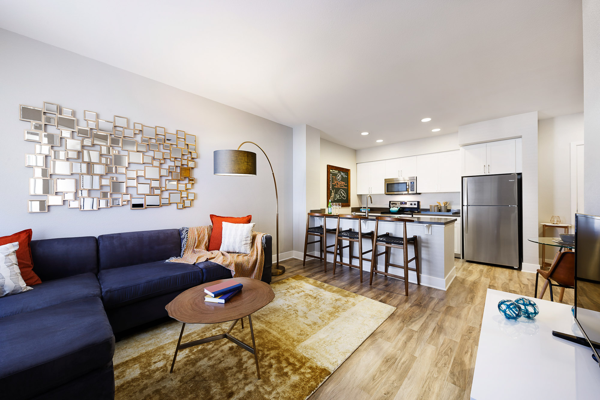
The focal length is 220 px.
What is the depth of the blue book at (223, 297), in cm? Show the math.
Opposite edges: (204, 296), (240, 290)
True span ≈ 25.6 cm
Span in pixels = √((240 - 204)² + (296 - 290)²) = 36 px
Depth = focal length × true span / span in pixels = 220 × 25.6 / 36 = 156.4 cm
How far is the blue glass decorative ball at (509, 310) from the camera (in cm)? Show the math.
Opposite edges: (498, 309), (521, 309)
True span ≈ 12.4 cm
Span in pixels = 521 - 498 = 23 px
Depth = focal length × true span / span in pixels = 220 × 12.4 / 23 = 118.6 cm
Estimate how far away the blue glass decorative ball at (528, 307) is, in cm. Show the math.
Opposite edges: (521, 297), (533, 317)
True span ≈ 12.7 cm
Span in pixels = √((533 - 521)² + (317 - 297)²) = 23 px
Depth = focal length × true span / span in pixels = 220 × 12.7 / 23 = 121.5 cm
